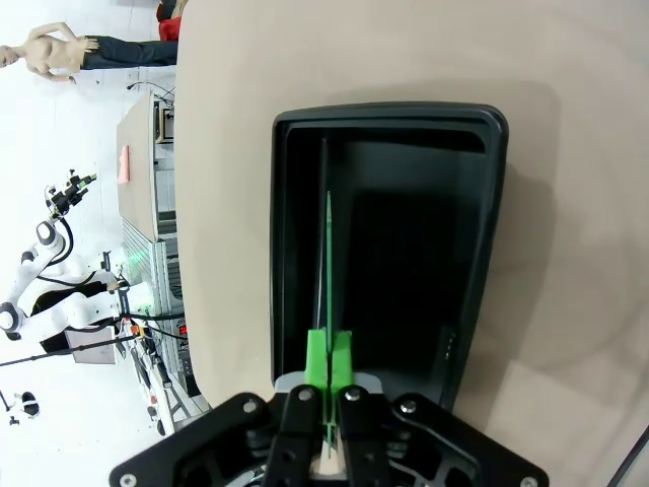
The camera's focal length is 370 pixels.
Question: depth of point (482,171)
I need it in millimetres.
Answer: 138 millimetres

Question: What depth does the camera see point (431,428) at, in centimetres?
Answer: 8.8 centimetres

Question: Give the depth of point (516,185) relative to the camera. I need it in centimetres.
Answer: 12.9 centimetres

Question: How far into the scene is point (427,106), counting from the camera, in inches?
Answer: 4.8 inches

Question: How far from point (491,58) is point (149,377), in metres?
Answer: 2.015 metres

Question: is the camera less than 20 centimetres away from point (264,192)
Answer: no

